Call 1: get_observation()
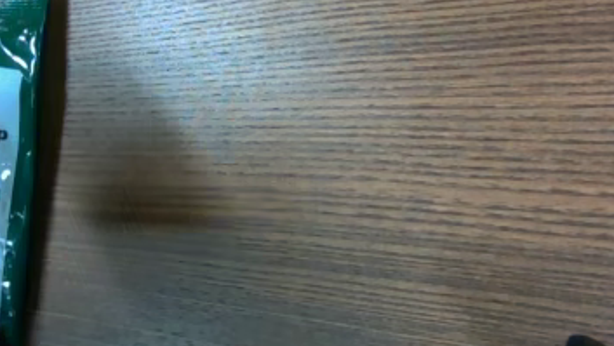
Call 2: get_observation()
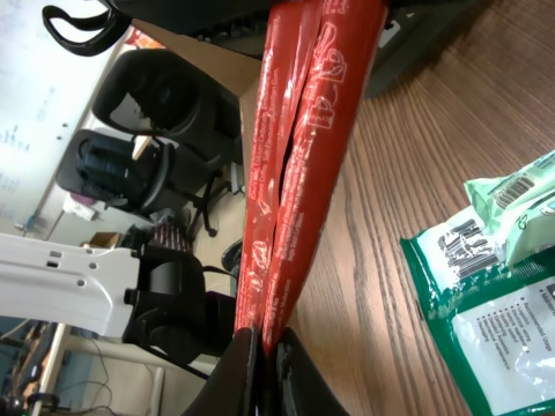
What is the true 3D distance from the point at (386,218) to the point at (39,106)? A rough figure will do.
293 centimeters
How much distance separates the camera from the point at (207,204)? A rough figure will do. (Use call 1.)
20 centimeters
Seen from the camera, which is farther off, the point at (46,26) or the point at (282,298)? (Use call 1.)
The point at (46,26)
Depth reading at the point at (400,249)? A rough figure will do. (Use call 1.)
17 centimeters
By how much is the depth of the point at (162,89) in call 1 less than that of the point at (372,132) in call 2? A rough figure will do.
21 centimeters
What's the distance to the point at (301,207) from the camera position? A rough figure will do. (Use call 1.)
18 centimeters
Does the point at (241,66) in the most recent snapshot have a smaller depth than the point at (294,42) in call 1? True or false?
False
